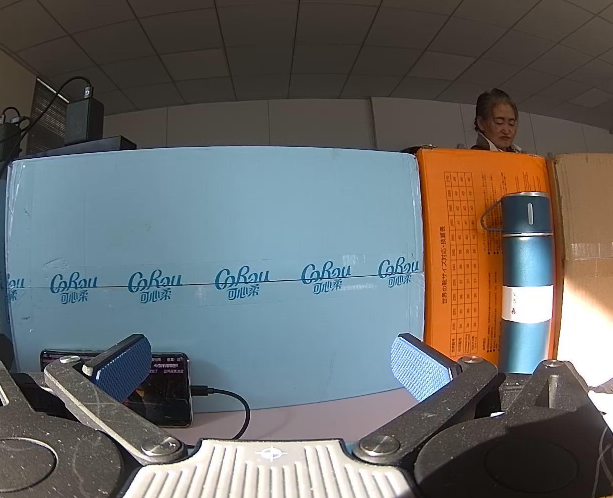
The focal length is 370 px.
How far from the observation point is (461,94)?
3840mm

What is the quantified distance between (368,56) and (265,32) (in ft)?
3.27

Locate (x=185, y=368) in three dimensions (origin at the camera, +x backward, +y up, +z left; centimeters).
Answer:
(-32.5, -11.3, 11.2)

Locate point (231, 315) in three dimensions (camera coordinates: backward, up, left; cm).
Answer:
(-35.7, -6.6, 7.3)

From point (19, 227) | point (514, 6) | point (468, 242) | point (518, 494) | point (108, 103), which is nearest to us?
point (518, 494)

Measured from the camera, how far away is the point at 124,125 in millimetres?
3822

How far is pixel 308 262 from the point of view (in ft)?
1.25

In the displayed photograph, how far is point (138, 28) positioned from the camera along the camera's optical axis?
2283mm

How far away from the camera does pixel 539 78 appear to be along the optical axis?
3.17 metres

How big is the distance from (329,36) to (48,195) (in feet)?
9.80

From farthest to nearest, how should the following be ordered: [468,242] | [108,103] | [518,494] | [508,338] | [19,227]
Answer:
[108,103] > [468,242] > [508,338] > [19,227] > [518,494]

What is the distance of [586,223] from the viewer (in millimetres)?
385

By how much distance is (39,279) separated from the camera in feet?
1.01

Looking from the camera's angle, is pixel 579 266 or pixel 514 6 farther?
pixel 514 6

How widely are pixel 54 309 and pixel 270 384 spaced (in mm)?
236

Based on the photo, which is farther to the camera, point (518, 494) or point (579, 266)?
point (579, 266)

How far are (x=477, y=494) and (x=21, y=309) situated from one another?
1.343 feet

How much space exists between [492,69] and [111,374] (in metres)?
4.09

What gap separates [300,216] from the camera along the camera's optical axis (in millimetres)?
381

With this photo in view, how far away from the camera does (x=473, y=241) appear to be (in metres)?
0.42

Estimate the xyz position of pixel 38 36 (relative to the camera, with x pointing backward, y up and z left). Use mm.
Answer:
(-1976, 1671, 2020)

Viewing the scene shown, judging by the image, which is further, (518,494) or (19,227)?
(19,227)

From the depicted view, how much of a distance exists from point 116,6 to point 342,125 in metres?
2.71
